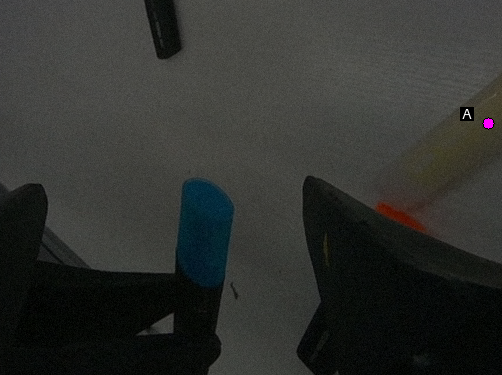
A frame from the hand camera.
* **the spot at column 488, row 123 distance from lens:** 7.6 inches
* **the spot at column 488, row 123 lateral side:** right
